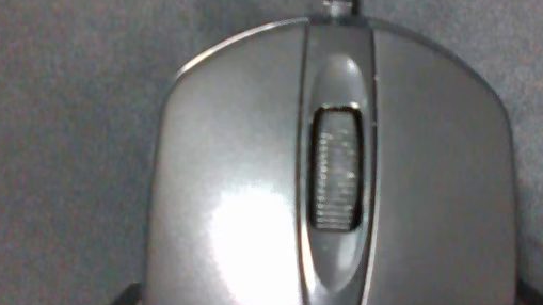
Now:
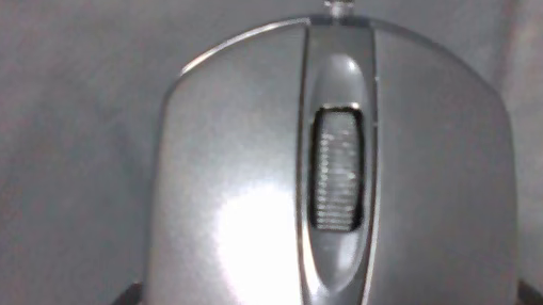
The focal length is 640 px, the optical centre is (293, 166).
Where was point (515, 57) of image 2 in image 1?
out of view
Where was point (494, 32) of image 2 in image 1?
out of view
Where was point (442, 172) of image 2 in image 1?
moved
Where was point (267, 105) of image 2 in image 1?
moved
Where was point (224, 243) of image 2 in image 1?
moved
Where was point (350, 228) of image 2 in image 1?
moved
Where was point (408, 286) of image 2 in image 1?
moved
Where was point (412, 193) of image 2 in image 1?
moved
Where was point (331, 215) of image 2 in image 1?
moved
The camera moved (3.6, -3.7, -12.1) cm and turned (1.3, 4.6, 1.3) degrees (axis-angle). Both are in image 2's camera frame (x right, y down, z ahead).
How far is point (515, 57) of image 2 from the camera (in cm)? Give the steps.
In image 1: out of view, so can't triangulate
Depth by eye ≈ 24.0 cm
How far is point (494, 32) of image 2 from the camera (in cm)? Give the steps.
In image 1: out of view, so can't triangulate
Depth by eye ≈ 23.8 cm
